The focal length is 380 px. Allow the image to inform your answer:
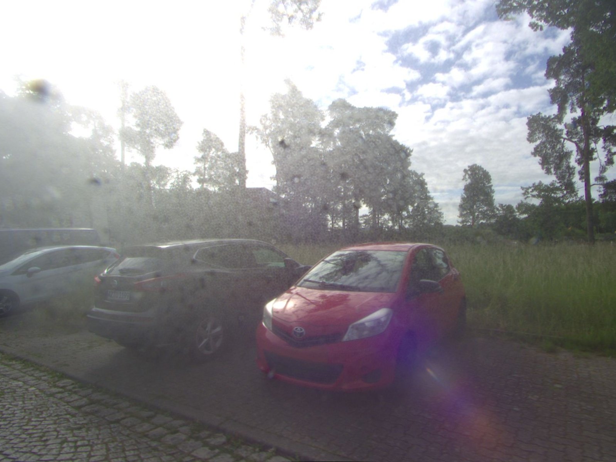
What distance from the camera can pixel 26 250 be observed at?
9.90 m

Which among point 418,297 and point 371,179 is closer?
point 418,297

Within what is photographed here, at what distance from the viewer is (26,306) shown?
953cm

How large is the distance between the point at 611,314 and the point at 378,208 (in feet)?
173

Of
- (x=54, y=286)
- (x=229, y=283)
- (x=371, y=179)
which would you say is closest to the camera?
(x=229, y=283)

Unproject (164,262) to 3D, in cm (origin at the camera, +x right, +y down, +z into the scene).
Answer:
(-179, 38, 483)

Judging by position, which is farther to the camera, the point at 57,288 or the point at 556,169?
the point at 556,169

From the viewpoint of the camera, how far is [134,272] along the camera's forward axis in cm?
493

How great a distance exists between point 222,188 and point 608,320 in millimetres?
68959

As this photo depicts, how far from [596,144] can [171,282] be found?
4685 centimetres

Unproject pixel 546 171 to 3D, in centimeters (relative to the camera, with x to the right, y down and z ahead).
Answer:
(2600, -623, 3996)

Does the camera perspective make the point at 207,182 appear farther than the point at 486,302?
Yes

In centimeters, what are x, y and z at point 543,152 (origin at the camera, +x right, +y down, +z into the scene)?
(2594, -831, 4037)

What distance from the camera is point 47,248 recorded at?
382 inches

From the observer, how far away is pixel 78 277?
988 cm

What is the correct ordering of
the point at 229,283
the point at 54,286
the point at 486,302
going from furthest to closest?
1. the point at 54,286
2. the point at 486,302
3. the point at 229,283

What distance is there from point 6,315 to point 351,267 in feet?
25.8

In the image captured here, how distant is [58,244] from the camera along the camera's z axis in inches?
402

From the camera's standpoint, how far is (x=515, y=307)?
6192mm

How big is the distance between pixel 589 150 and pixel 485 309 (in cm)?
3940

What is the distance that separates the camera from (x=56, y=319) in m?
7.65

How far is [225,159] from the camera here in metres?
69.7

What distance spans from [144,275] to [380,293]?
2897mm
